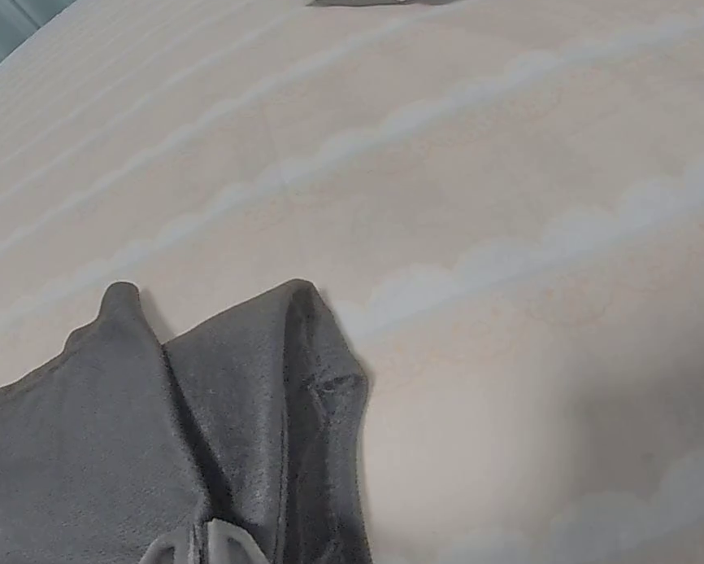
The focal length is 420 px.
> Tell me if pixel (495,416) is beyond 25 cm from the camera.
no
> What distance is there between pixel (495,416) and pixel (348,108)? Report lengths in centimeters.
They're about 14.5 cm apart.
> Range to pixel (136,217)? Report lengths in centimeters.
19.9 cm or so.
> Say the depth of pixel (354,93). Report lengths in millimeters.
It's roughly 199 mm from the lens.
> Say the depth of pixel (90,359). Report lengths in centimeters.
13.8 cm, roughly.
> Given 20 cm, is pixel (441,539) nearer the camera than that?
yes
